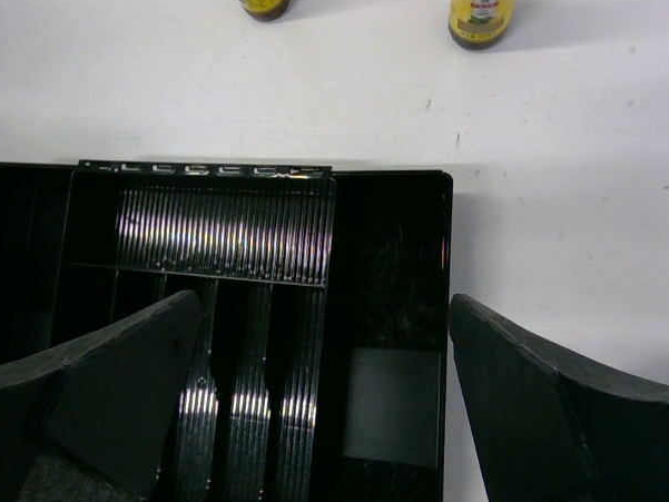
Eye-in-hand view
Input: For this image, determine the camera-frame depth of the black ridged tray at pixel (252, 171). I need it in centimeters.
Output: 30.5 centimetres
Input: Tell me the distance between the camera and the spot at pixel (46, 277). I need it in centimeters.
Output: 38.1 centimetres
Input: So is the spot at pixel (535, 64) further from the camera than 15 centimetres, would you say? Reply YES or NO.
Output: YES
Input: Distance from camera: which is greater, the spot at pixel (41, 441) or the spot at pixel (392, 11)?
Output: the spot at pixel (392, 11)
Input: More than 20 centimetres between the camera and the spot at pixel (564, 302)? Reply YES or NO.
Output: YES
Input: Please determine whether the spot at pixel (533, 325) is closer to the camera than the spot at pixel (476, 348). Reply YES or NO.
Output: NO
